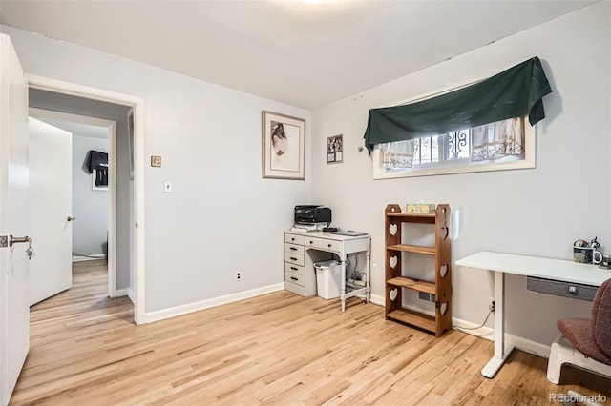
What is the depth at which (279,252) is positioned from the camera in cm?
368

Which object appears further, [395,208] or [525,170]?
[395,208]

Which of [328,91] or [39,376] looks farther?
[328,91]

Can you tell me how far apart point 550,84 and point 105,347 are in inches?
156

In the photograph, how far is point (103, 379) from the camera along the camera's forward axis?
1819mm

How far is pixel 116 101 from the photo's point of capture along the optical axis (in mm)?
2531

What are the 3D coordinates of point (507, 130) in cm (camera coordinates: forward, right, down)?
(224, 164, -59)

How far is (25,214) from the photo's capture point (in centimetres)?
193

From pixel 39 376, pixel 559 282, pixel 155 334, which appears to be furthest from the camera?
pixel 155 334

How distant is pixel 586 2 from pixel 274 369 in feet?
10.7

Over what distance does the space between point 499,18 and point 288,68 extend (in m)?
1.72

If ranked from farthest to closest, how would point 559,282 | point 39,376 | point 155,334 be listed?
point 155,334, point 39,376, point 559,282

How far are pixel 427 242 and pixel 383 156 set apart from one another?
1.04m

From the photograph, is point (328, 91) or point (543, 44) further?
point (328, 91)

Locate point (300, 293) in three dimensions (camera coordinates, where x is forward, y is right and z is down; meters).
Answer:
(3.44, -0.07, 1.12)

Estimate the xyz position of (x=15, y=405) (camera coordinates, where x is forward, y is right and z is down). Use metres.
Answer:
(1.58, -1.65, 1.16)

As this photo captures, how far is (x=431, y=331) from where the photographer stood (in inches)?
94.7

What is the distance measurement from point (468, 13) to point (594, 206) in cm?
158

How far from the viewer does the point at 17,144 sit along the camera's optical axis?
175 centimetres

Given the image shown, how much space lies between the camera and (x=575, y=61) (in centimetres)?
194

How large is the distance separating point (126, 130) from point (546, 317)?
4.67 meters

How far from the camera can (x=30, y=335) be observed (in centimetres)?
241

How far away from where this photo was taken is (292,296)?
11.2 ft
